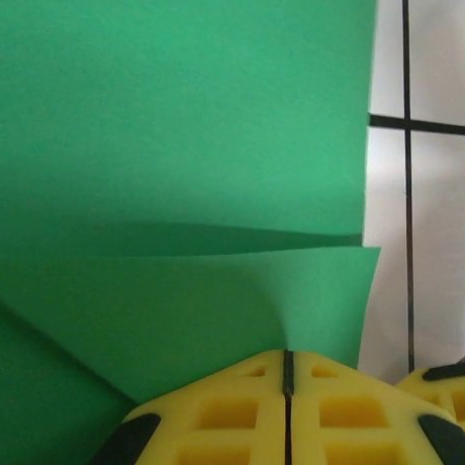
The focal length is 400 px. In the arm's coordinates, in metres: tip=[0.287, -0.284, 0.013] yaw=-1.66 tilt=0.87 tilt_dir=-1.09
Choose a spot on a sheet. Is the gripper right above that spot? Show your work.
Sheet: at (164, 131)
Where the gripper would land: (275, 364)
Gap right in the picture ≈ -0.029 m
Gap up in the picture ≈ 0.053 m
Picture right, in the arm's axes = (cos(yaw), sin(yaw)) = (cos(-1.66), sin(-1.66)) = (-0.089, -0.996)
Picture up, in the arm's axes = (-sin(yaw), cos(yaw)) = (0.996, -0.089)
Move = gap right × picture right + gap up × picture up = -0.029 × (-0.089, -0.996) + 0.053 × (0.996, -0.089) = (0.055, 0.024) m
Target = tip + move = (0.287, -0.284) + (0.055, 0.024) = (0.342, -0.260) m
Distance to move = √(0.055² + 0.024²) = 0.060 m
Lined up (within 0.02 m)? 0.060 ≥ 0.02, so no
